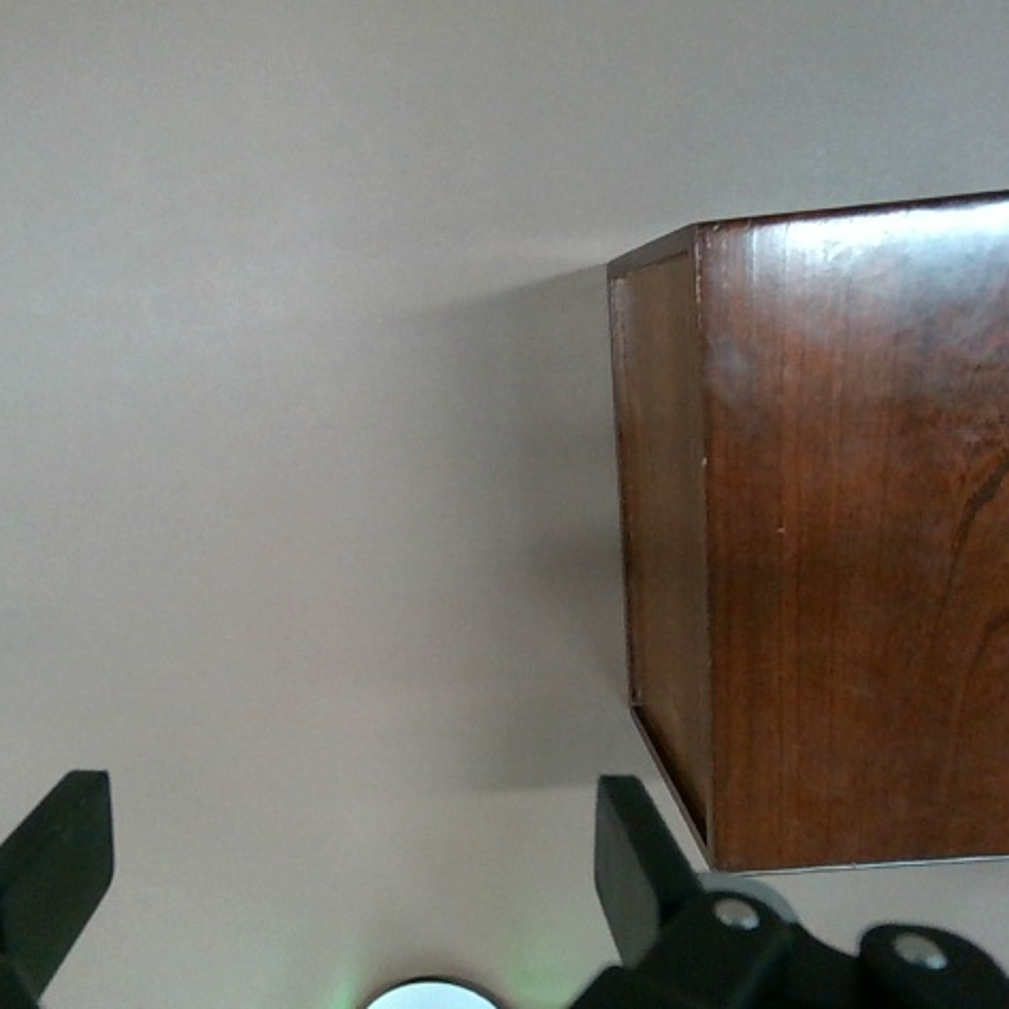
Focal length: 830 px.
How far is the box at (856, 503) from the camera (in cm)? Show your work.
Actual size ≈ 33.7 cm
Opposite edges: (841, 210), (875, 859)
Size in pixels = √((875 − 841)² + (859 − 210)²) = 650 px
Distance from the camera = focal length × actual size / size in pixels = 830 × 33.7 / 650 = 43.0 cm
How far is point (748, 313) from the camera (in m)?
0.390
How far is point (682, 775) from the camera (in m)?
0.509
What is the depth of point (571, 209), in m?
0.583
